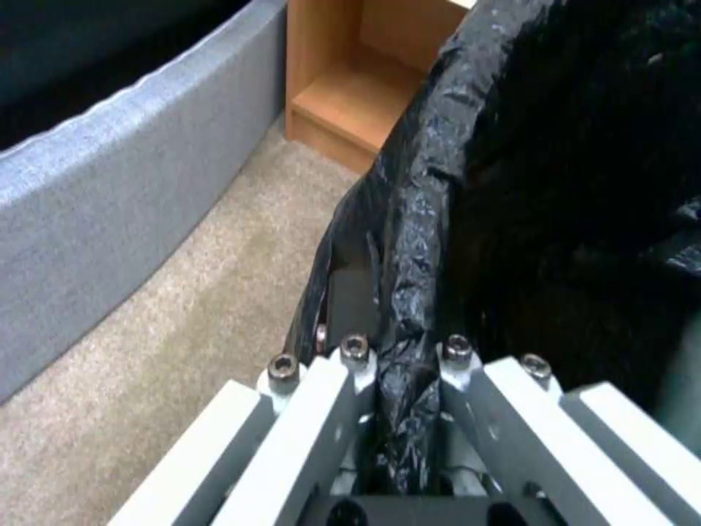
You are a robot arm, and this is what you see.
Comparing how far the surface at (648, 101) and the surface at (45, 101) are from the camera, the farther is the surface at (45, 101).
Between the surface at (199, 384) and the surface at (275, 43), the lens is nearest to the surface at (199, 384).
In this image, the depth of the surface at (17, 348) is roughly 0.373 meters.
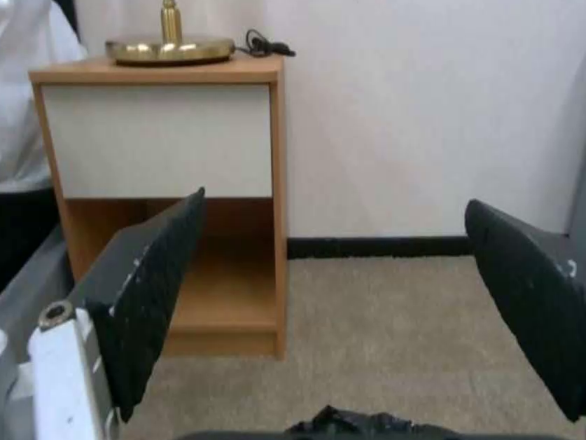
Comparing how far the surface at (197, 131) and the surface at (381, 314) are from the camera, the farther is the surface at (381, 314).
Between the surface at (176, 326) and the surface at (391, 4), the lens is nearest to the surface at (176, 326).
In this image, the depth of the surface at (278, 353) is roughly 0.711 meters.
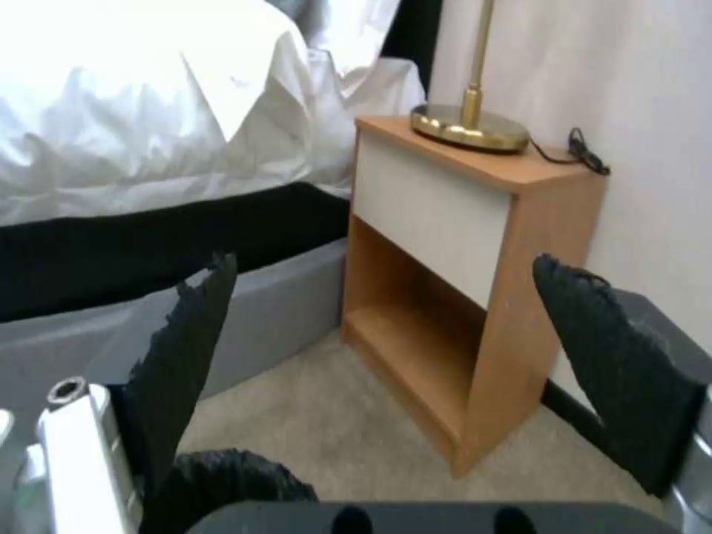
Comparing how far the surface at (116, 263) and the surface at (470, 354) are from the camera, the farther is the surface at (470, 354).
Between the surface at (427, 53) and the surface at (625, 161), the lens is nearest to the surface at (625, 161).
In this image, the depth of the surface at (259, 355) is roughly 0.806 meters.
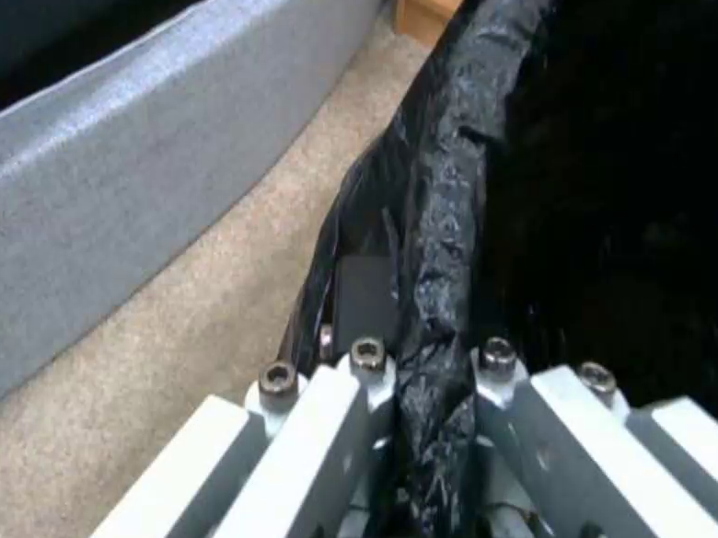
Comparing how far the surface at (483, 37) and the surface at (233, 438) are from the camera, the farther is the surface at (483, 37).
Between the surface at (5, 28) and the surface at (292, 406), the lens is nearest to the surface at (292, 406).
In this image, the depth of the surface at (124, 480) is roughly 0.400 meters.
